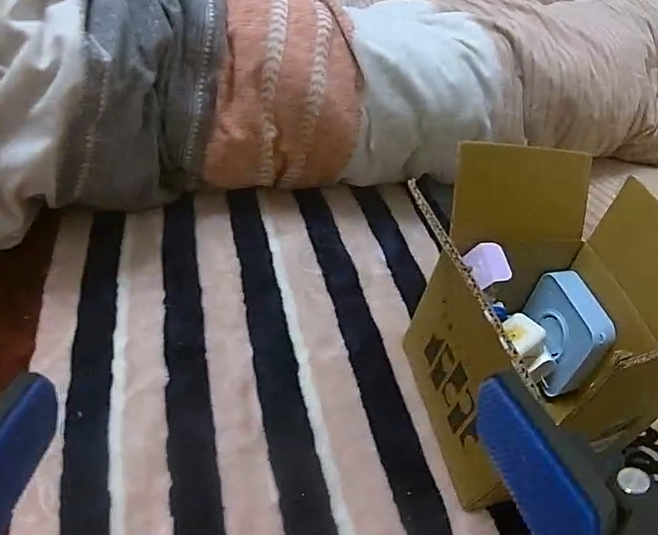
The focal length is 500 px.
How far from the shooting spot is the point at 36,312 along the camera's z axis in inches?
13.82

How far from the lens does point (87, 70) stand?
0.299 metres

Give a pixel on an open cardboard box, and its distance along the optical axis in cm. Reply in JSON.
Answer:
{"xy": [464, 371], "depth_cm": 31.0}

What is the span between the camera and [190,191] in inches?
19.56

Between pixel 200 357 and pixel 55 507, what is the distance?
0.156 meters

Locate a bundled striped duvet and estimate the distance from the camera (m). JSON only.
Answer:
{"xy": [122, 86], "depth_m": 0.335}

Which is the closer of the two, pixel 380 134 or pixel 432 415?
pixel 432 415

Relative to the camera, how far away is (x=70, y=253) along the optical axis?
407 mm

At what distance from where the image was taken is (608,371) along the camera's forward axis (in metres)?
0.193

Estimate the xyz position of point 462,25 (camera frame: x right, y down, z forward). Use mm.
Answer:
(143, -242, 454)

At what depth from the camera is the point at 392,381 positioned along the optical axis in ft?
1.238

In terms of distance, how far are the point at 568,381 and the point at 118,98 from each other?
0.412 meters

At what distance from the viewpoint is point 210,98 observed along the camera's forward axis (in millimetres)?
413

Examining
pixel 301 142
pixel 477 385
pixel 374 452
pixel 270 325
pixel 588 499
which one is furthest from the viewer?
pixel 301 142

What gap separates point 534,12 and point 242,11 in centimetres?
34.5

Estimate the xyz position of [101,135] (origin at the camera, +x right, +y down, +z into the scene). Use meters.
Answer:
(-0.175, -0.101, 0.348)

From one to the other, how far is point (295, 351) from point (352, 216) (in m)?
0.187

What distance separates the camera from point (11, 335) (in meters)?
0.329

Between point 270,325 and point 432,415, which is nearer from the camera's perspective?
point 432,415

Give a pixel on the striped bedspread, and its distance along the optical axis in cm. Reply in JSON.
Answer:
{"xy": [139, 395], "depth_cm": 32.6}
